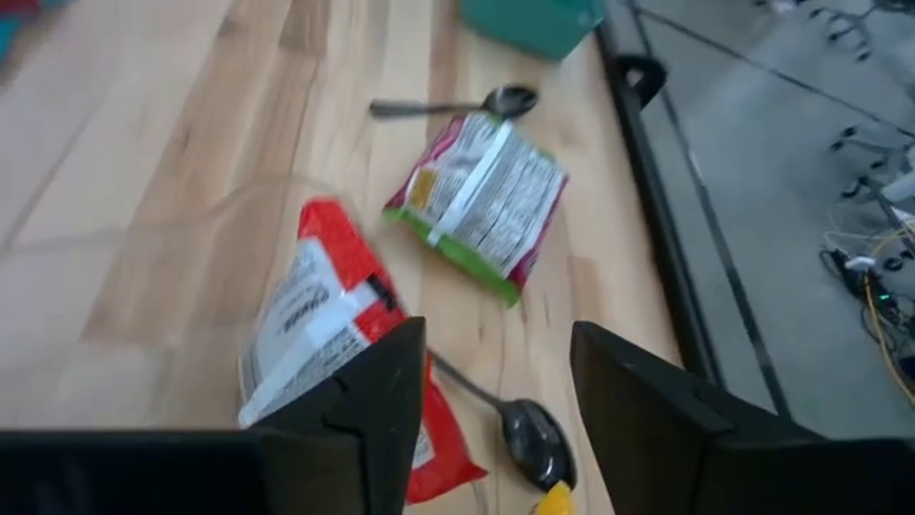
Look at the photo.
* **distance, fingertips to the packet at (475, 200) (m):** 0.213
